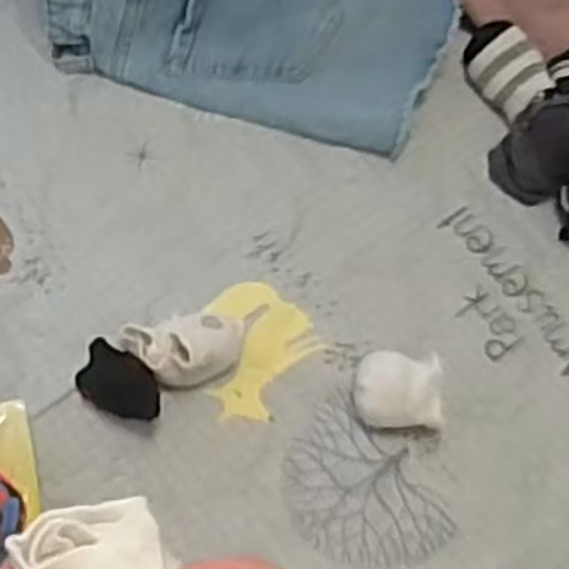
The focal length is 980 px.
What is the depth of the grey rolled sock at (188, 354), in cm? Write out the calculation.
Edges: (119, 348), (244, 323)
Physical size ≈ 10.0 cm
Size in pixels = √((244 − 119)² + (348 − 323)²) = 127 px
Depth = focal length × physical size ÷ size in pixels = 980 × 10.0 ÷ 127 = 77.2 cm
